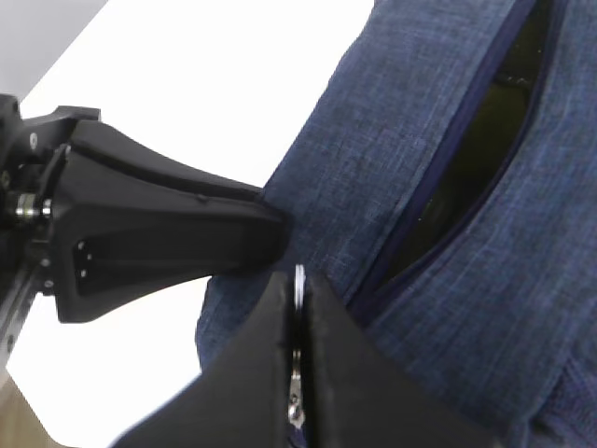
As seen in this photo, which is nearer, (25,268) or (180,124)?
(25,268)

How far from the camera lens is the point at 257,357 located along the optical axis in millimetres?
79

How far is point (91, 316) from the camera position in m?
0.184

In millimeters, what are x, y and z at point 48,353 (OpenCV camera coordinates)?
(-232, 134, 423)

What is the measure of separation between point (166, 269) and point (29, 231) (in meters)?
0.050

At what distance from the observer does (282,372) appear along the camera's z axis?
0.075 metres

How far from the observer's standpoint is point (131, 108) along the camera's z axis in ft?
1.819

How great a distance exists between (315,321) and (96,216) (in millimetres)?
103

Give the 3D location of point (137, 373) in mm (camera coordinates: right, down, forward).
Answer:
(-135, 138, 381)

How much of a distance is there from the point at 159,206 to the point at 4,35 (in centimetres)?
58.0

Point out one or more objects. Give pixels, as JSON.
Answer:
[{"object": "zipper", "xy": [445, 155]}]

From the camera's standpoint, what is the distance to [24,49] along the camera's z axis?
2.018 ft

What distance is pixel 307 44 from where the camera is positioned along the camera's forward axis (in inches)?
19.06

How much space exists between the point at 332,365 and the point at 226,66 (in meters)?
0.490

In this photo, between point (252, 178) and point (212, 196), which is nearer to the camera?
point (212, 196)

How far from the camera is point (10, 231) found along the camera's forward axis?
15.5 centimetres

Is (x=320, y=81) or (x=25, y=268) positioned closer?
(x=25, y=268)

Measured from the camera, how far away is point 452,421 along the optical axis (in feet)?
0.200
